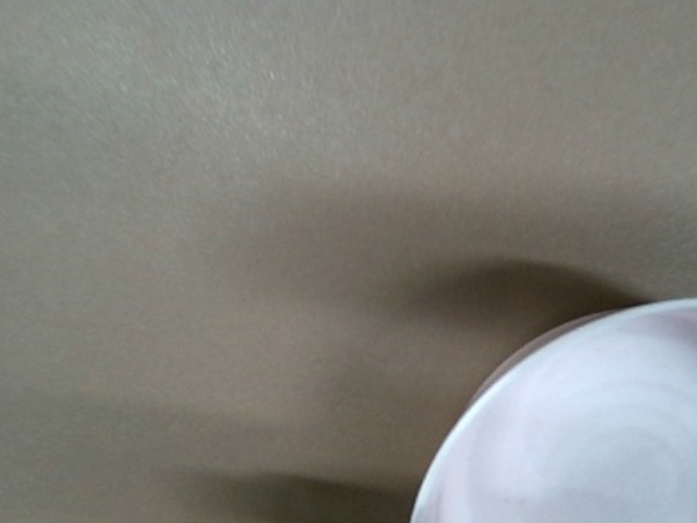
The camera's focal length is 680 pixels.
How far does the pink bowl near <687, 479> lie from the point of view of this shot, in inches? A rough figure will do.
Roughly 7 in
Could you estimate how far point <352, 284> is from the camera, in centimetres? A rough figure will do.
Roughly 17 cm
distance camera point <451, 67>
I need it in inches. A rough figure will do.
Roughly 7 in
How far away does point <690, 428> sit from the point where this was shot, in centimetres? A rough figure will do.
Roughly 17 cm
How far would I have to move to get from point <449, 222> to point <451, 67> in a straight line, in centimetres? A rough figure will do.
Roughly 4 cm
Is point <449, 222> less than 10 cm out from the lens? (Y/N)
N
